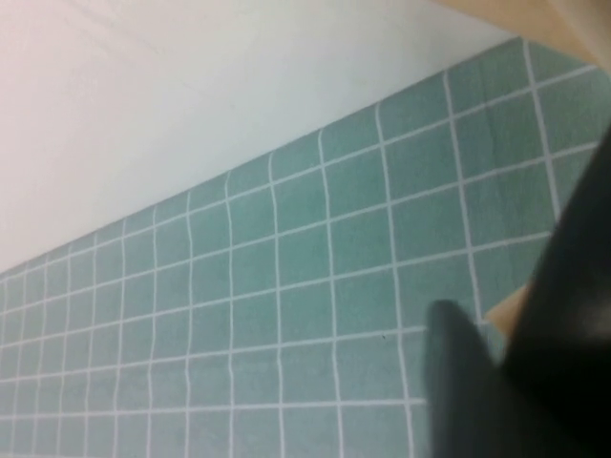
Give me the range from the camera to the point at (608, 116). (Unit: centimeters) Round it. 29 cm.
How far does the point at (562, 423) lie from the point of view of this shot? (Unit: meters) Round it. 0.07 m.
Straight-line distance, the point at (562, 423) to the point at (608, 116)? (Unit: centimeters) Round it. 27 cm.
